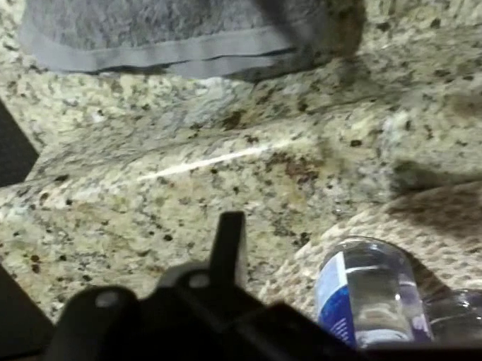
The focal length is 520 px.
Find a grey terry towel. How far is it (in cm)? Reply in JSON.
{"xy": [177, 5], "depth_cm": 30.3}
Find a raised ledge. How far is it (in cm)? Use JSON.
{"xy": [290, 174], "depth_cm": 35.0}
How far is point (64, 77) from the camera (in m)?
0.424
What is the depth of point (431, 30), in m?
0.412
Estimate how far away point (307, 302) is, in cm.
39.8
